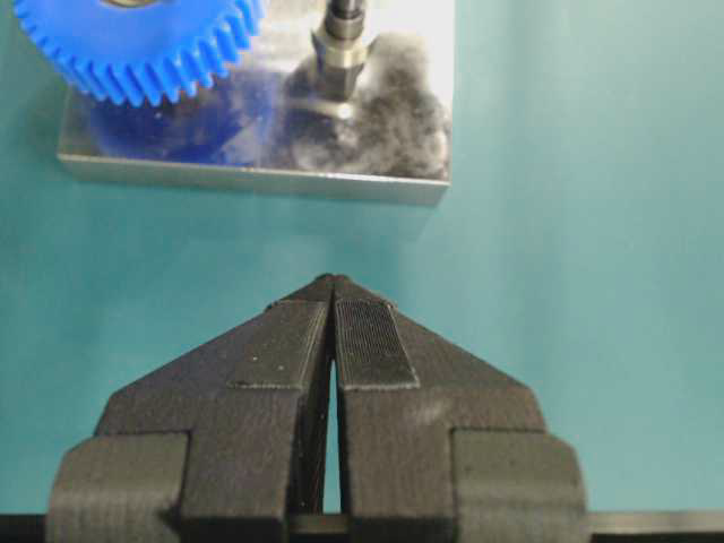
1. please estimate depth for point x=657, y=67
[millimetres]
Roughly 319 millimetres.
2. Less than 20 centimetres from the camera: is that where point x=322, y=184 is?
no
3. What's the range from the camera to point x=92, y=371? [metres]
Somewhere near 0.269 metres.
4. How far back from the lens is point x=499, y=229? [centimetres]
29.3 centimetres from the camera.
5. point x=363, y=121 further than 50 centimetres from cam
no
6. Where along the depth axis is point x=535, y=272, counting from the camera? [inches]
11.4 inches.
